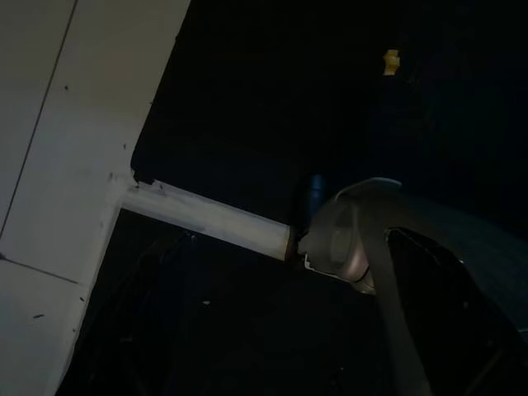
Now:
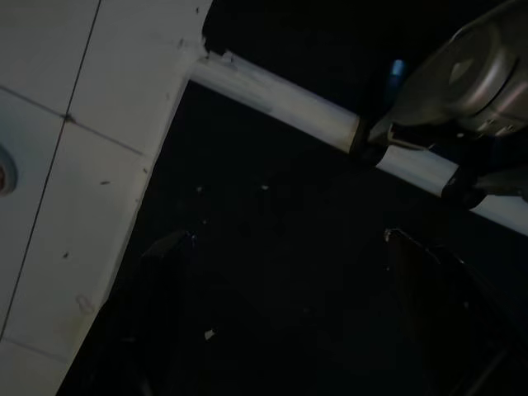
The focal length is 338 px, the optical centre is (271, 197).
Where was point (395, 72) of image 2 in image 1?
[316, 186]
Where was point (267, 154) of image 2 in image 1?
[205, 271]
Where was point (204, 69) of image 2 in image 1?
[135, 198]
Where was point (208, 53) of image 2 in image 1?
[137, 183]
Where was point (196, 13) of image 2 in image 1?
[124, 149]
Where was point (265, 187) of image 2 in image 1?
[206, 302]
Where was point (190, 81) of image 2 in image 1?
[122, 209]
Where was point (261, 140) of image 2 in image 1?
[197, 258]
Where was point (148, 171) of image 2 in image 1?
[84, 299]
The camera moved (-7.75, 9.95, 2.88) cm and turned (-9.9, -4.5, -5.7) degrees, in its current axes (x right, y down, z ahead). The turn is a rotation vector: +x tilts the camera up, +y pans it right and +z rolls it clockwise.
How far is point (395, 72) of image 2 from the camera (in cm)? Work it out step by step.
In image 1: (316, 186)
Lens distortion: small
Corrected for the turn = (316, 186) rotated by (9.9, 4.5, 5.7) degrees = (348, 132)
Shift in y = 132 − 72 = 60 px
Pixels from centre = 132 − 197 = -65 px
Depth = (focal length × move down − pixels from centre × move ahead) ÷ shift = (338 × 9.95 − (-65) × 2.88) ÷ 60 = (3363.1 − (-187.2)) ÷ 60 = 3550.3 ÷ 60 = 59.2 cm
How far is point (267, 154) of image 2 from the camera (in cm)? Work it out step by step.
In image 1: (205, 271)
Lens distortion: small
Corrected for the turn = (205, 271) rotated by (9.9, 4.5, 5.7) degrees = (229, 206)
Shift in y = 206 − 154 = 52 px
Pixels from centre = 206 − 197 = 9 px
Depth = (focal length × move down − pixels from centre × move ahead) ÷ shift = (338 × 9.95 − 9 × 2.88) ÷ 52 = (3363.1 − 25.92) ÷ 52 = 3337.18 ÷ 52 = 64.2 cm
